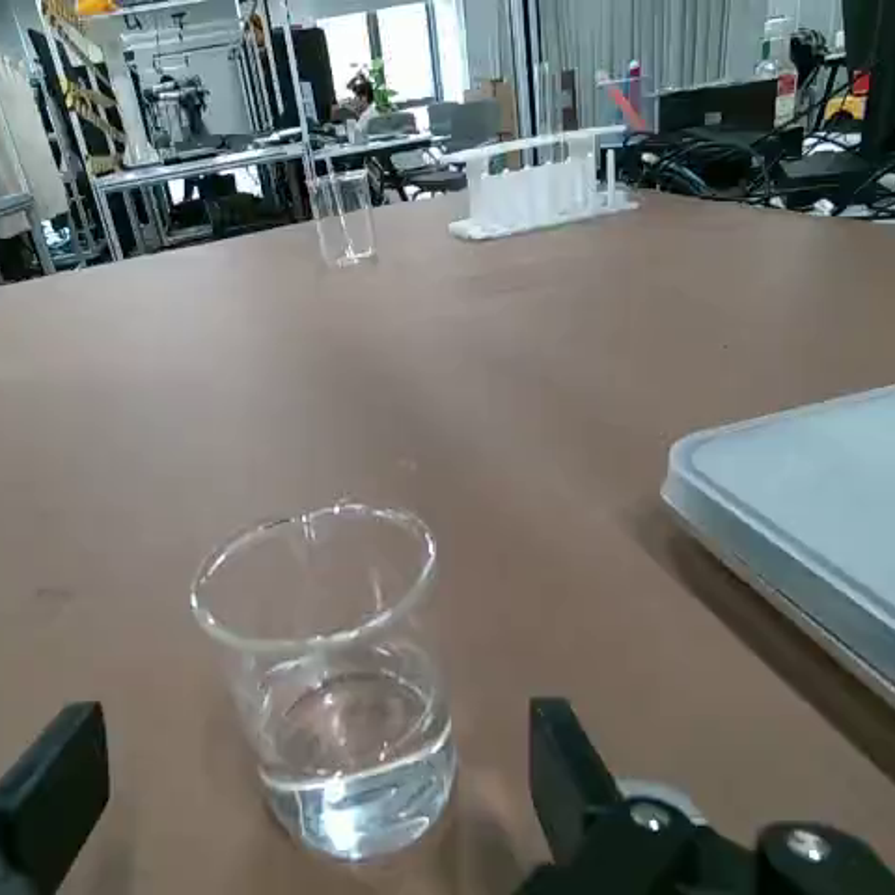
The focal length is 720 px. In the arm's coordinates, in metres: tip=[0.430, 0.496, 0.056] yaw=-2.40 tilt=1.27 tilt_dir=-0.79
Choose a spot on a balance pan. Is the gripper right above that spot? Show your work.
Balance pan: at (866, 541)
Going straight down, the gripper lands at: (351, 817)
Offset right in the image ~ 0.146 m
Offset up in the image ~ 0.050 m
Image right, in the arm's axes = (cos(yaw), sin(yaw)) = (cos(-2.40), sin(-2.40)) = (-0.737, -0.675)
Image up, in the arm's axes = (-sin(yaw), cos(yaw)) = (0.675, -0.737)
Move = offset right * image right + offset up * image up = 0.146 * (-0.737, -0.675) + 0.050 * (0.675, -0.737) = (-0.074, -0.135) m
Target = tip + move = (0.430, 0.496) + (-0.074, -0.135) = (0.356, 0.361) m
Distance to move = sqrt((-0.074)**2 + (-0.135)**2) = 0.154 m
Lined up (within 0.02 m)? 0.154 >= 0.02, so no
